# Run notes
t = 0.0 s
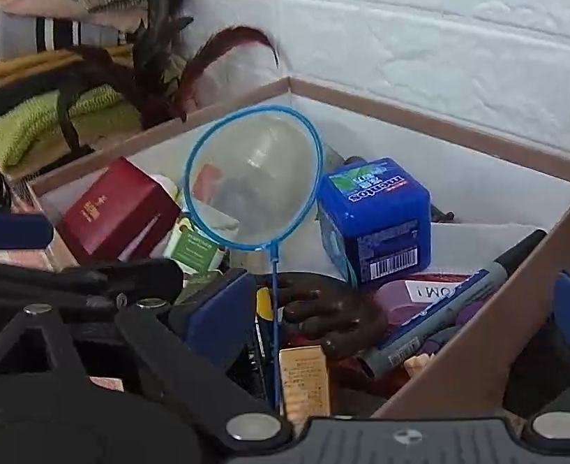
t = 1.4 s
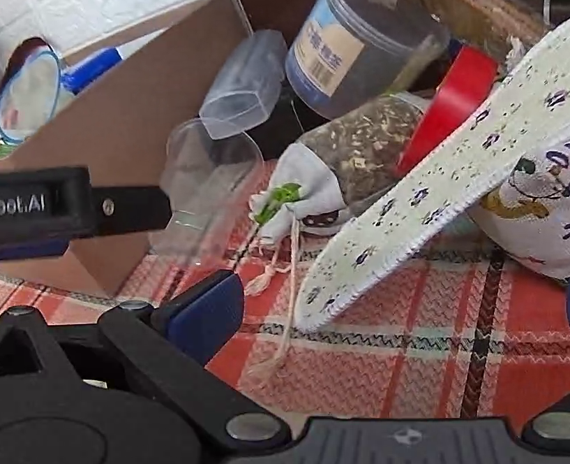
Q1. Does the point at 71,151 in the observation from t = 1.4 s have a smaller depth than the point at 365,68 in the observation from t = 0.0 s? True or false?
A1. true

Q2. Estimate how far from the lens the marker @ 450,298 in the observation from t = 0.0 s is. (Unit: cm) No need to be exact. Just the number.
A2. 26

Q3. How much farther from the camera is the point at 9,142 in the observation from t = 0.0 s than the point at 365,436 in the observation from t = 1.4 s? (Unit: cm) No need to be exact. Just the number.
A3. 43

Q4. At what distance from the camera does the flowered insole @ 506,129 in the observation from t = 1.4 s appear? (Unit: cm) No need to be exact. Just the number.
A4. 17

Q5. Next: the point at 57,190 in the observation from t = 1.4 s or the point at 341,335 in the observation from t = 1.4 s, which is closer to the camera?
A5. point at 57,190 in the observation from t = 1.4 s

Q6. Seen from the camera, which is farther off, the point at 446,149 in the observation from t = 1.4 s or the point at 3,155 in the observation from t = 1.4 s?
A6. point at 3,155 in the observation from t = 1.4 s

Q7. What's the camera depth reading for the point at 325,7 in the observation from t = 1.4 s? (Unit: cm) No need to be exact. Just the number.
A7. 31

